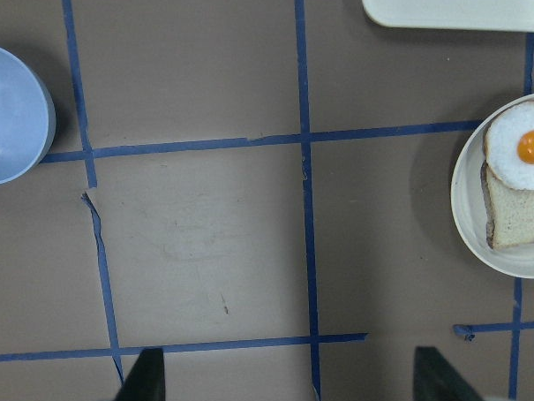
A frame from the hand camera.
(1) Still short of the bread located at x=509, y=205 after the jaws advance 51 cm straight ahead? Yes or no?
Solution: no
(2) Which way in the onboard image, up or down, gets the tool pointing at the bread located at x=509, y=205?
Solution: Shift up.
(3) Need the left-right offset of the bread located at x=509, y=205 wrt the fingertips.
Solution: Estimate: 26.1 cm right.
